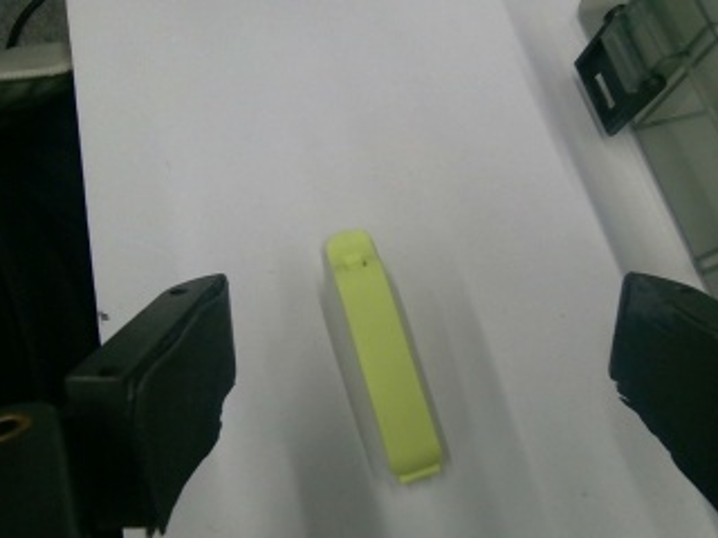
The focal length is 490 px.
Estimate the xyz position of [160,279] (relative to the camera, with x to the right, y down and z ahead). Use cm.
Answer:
(-5.6, 0.3, 14.1)

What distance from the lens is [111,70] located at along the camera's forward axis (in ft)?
0.526

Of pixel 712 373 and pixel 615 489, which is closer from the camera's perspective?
pixel 712 373

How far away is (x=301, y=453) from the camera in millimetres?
128

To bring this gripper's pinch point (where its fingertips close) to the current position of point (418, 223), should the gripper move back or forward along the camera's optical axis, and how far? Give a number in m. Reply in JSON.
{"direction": "forward", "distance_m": 0.032}

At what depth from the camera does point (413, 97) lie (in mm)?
156

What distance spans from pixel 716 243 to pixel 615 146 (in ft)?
0.137

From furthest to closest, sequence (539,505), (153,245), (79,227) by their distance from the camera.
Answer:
(79,227), (153,245), (539,505)

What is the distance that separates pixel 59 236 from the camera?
21.7cm

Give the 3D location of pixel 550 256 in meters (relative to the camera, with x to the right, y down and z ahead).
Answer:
(0.056, -0.004, 0.141)

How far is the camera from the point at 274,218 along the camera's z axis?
145mm

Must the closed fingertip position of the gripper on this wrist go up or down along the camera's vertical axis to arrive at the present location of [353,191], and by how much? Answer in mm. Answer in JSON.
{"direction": "up", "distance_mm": 30}

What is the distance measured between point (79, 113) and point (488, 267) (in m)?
0.135

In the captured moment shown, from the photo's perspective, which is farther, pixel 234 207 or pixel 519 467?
pixel 234 207

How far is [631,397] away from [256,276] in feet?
0.321

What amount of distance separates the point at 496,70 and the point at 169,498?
0.150m

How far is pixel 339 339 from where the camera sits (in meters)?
0.135

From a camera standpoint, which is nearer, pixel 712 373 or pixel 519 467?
pixel 712 373

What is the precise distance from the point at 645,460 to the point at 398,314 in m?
0.076

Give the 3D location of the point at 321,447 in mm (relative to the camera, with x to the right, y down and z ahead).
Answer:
(-10, 47, 128)

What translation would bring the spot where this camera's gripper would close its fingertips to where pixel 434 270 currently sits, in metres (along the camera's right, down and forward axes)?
(0.008, -0.006, 0.028)

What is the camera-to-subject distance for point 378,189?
0.147m

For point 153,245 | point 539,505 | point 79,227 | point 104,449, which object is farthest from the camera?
point 79,227

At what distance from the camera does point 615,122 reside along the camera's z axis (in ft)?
0.462

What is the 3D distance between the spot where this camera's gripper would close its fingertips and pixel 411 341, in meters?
0.027

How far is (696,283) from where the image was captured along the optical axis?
5.40 inches

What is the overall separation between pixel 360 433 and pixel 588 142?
0.112 meters
